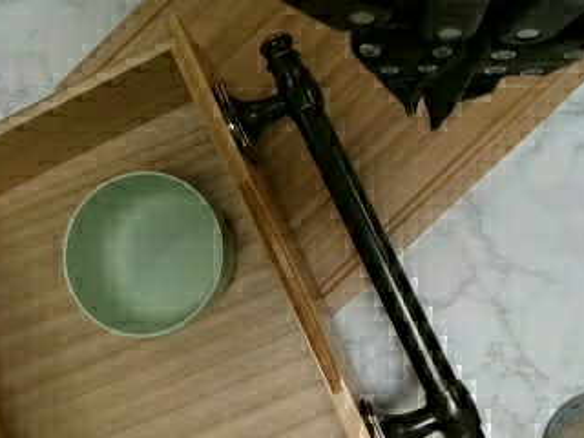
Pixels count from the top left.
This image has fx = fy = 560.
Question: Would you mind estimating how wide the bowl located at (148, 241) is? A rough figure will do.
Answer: 11 cm

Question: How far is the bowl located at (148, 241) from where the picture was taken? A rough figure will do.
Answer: 43 cm

